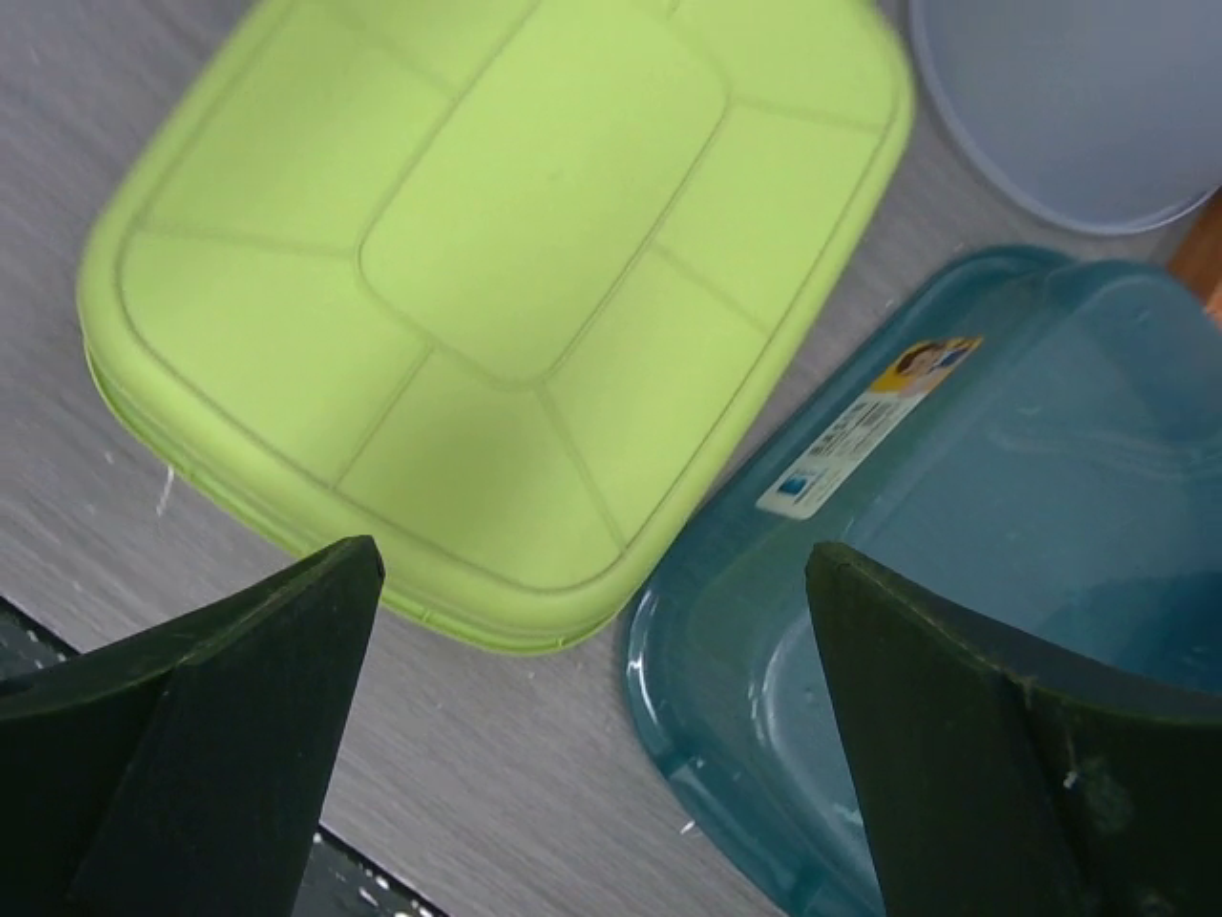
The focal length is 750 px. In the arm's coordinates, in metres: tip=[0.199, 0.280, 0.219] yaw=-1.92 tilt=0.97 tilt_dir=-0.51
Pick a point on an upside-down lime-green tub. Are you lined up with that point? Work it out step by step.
Upside-down lime-green tub: at (499, 289)
Spot straight below the gripper: (513, 544)
Offset right in the picture ≈ -0.007 m
Offset up in the picture ≈ 0.094 m
Picture right, in the arm's axes = (cos(yaw), sin(yaw)) = (cos(-1.92), sin(-1.92)) = (-0.342, -0.940)
Picture up, in the arm's axes = (-sin(yaw), cos(yaw)) = (0.940, -0.342)
Move = offset right × picture right + offset up × picture up = -0.007 × (-0.342, -0.940) + 0.094 × (0.940, -0.342) = (0.091, -0.026) m
Goal = tip + move = (0.199, 0.280) + (0.091, -0.026) = (0.290, 0.254) m
Distance to move = √(0.091² + (-0.026)²) = 0.095 m
Lined up (within 0.02 m)? 0.095 ≥ 0.02, so no
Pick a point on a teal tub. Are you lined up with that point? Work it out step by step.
Teal tub: at (972, 554)
Spot straight below the gripper: (513, 544)
Offset right in the picture ≈ 0.193 m
Offset up in the picture ≈ -0.005 m
Picture right, in the arm's axes = (cos(yaw), sin(yaw)) = (cos(-1.92), sin(-1.92)) = (-0.342, -0.940)
Picture up, in the arm's axes = (-sin(yaw), cos(yaw)) = (0.940, -0.342)
Move = offset right × picture right + offset up × picture up = 0.193 × (-0.342, -0.940) + (-0.005) × (0.940, -0.342) = (-0.071, -0.180) m
Goal = tip + move = (0.199, 0.280) + (-0.071, -0.180) = (0.128, 0.100) m
Distance to move = √((-0.071)² + (-0.180)²) = 0.193 m
Lined up (within 0.02 m)? 0.193 ≥ 0.02, so no
